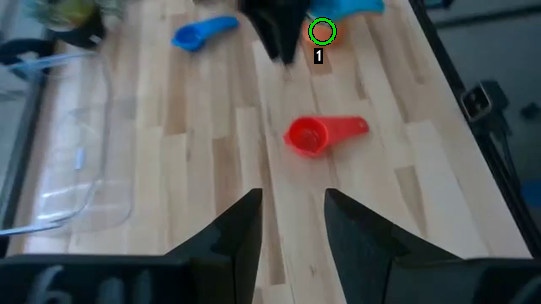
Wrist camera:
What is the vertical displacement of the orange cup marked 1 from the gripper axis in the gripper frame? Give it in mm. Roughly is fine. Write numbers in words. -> up ninety-four millimetres
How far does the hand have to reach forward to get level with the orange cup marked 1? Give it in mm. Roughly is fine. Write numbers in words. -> four hundred eighteen millimetres
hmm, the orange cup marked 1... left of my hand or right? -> right
